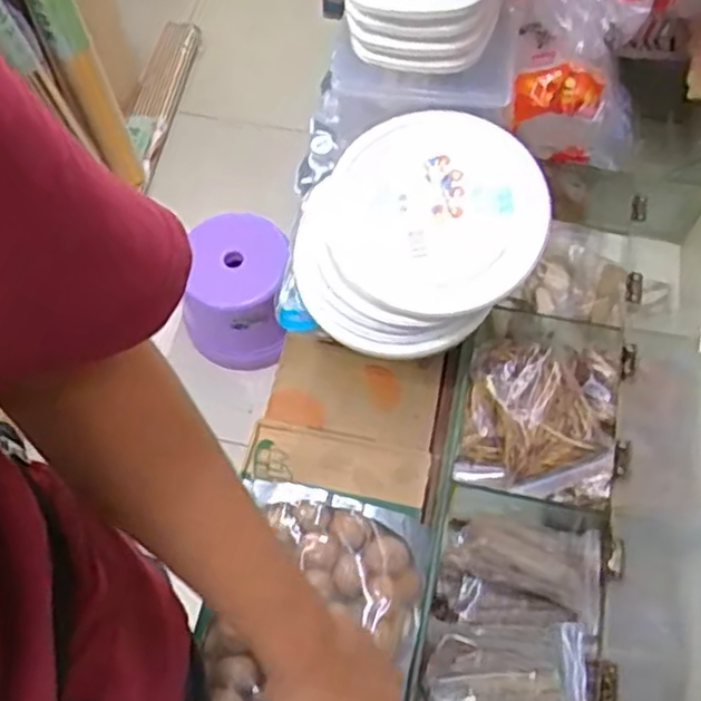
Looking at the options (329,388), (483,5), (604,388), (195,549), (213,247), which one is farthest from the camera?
(213,247)

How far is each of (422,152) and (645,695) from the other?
21.02 inches

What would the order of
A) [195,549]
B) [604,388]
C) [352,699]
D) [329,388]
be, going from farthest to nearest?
[329,388], [604,388], [352,699], [195,549]

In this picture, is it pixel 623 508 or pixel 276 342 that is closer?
pixel 623 508

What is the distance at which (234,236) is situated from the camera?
1.357 metres

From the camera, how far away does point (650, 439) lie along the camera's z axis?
726mm

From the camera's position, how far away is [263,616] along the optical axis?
0.433 metres

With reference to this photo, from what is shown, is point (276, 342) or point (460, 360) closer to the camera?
point (460, 360)

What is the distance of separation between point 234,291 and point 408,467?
68.6cm

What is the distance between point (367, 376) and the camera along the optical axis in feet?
2.829

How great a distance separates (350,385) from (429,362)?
0.092 m

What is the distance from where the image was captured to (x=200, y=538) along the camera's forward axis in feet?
1.379

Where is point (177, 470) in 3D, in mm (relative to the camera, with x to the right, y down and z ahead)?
(-94, 65, 413)

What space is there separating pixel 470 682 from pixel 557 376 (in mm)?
297

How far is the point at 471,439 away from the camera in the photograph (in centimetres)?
79.0

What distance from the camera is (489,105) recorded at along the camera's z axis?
2.461ft

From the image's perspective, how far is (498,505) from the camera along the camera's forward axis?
2.497ft

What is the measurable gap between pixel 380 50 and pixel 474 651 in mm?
572

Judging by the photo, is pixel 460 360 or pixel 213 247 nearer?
pixel 460 360

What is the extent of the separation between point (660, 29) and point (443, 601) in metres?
0.656

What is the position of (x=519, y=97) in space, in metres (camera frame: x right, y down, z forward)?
(0.173, -0.259, 0.778)

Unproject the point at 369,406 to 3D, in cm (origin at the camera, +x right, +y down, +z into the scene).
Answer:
(2.0, 6.0, 82.5)

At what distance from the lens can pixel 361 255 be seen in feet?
2.435
